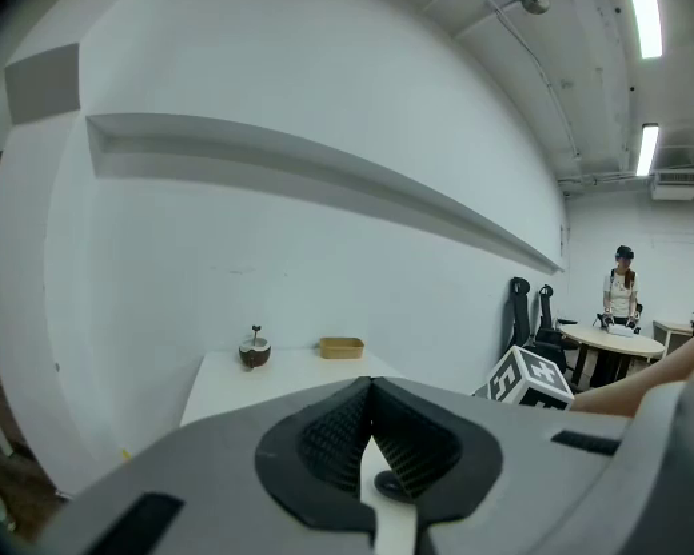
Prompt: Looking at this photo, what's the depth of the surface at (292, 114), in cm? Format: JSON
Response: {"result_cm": 54.6}

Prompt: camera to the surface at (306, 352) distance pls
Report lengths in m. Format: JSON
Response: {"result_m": 0.747}

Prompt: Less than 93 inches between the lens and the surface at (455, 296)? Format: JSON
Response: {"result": true}

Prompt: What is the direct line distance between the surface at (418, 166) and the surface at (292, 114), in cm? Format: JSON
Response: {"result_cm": 54.4}

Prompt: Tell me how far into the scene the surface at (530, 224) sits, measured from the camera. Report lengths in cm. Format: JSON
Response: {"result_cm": 145.4}

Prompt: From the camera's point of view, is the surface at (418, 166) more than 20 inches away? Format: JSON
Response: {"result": true}

